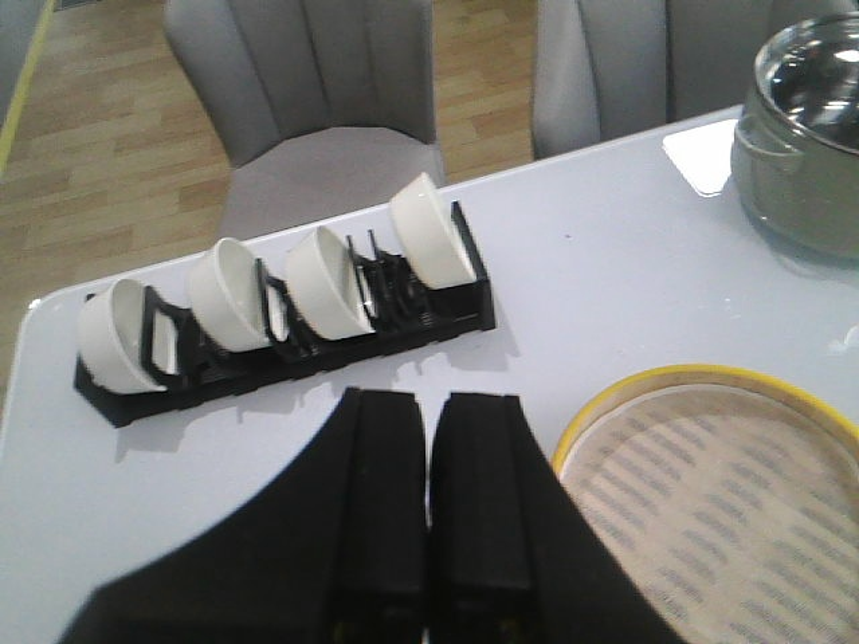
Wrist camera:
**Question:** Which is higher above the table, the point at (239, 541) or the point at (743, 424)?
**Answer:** The point at (239, 541) is higher.

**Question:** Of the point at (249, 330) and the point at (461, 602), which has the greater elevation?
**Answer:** The point at (461, 602) is higher.

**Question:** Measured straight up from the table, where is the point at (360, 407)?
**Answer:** Its height is 46.3 cm.

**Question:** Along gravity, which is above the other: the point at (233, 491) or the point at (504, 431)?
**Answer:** It's the point at (504, 431).

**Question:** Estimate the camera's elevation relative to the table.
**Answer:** It's 55.4 cm up.

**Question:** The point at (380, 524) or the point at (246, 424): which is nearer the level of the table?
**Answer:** It's the point at (246, 424).

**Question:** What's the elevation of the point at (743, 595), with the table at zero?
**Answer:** It's 9.7 cm up.

